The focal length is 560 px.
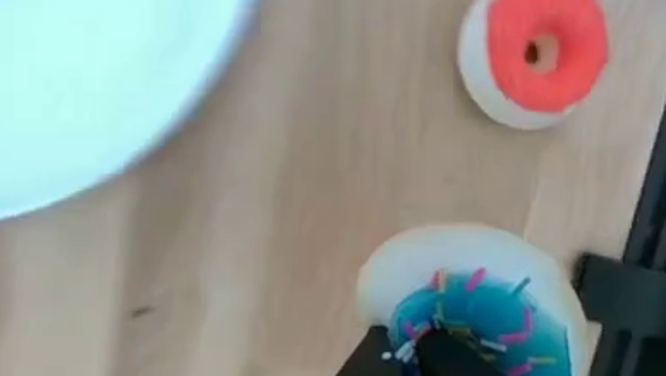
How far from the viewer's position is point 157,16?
0.549 feet

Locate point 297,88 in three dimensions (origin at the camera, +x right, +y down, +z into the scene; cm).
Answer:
(-1.1, -3.2, 18.7)

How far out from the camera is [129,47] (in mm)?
167

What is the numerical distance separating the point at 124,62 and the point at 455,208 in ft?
0.39

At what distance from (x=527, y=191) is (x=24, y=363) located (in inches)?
7.40

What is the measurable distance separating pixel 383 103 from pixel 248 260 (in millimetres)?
71

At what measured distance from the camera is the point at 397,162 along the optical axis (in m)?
0.20

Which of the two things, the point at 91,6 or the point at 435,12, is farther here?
the point at 435,12

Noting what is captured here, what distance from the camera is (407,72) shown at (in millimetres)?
192

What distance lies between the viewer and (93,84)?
167mm

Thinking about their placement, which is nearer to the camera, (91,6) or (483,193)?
(91,6)

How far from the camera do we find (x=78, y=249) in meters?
0.18

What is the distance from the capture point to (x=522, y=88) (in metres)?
0.18

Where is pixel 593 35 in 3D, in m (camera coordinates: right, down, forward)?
(0.084, -0.049, 0.182)

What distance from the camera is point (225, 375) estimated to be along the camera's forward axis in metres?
0.20

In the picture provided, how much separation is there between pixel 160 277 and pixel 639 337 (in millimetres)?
191

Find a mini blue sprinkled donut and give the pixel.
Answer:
[481, 335]
